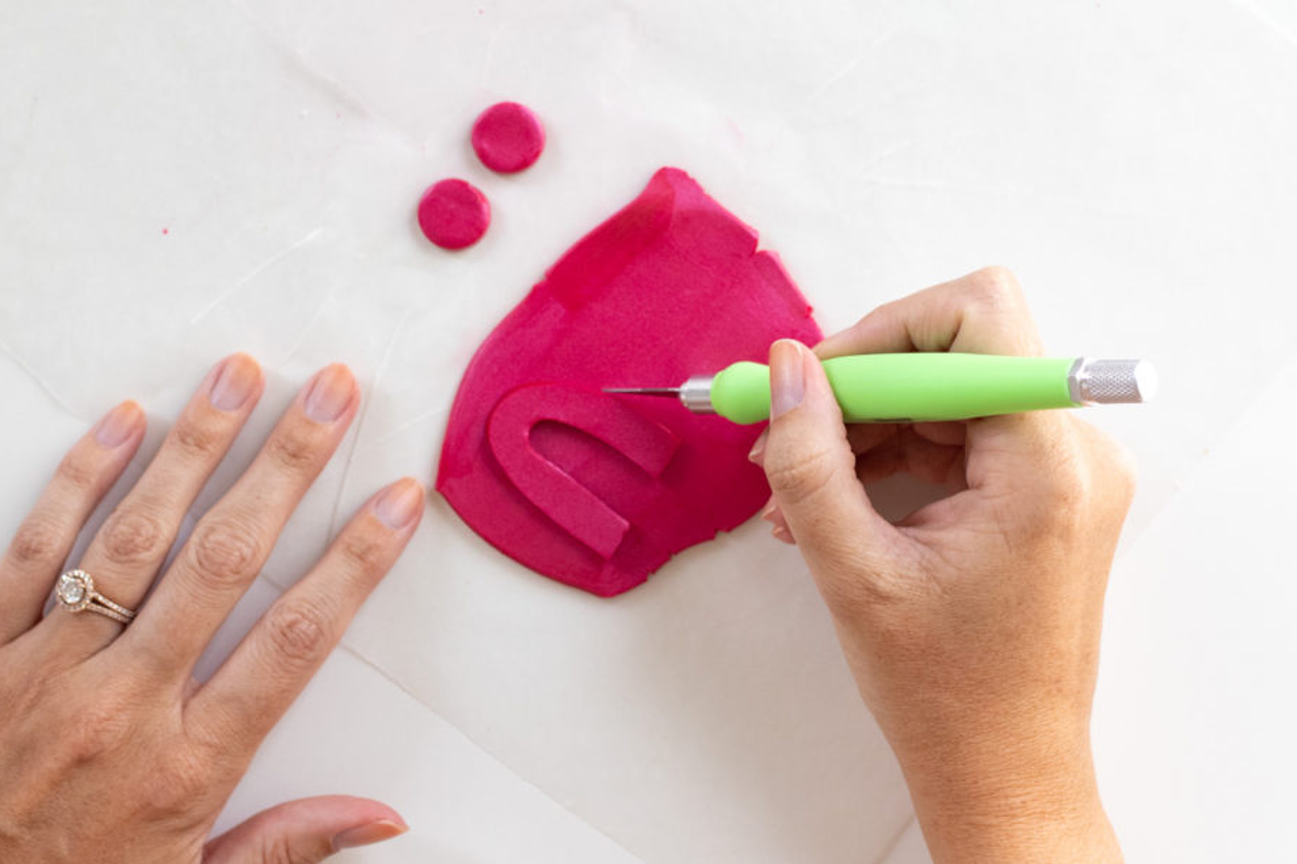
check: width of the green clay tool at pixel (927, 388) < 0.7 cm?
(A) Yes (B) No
B
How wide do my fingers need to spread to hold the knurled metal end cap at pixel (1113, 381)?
1.0 cm.
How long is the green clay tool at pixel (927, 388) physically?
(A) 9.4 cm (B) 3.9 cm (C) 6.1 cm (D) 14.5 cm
D
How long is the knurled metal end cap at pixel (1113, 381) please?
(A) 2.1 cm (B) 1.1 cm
A
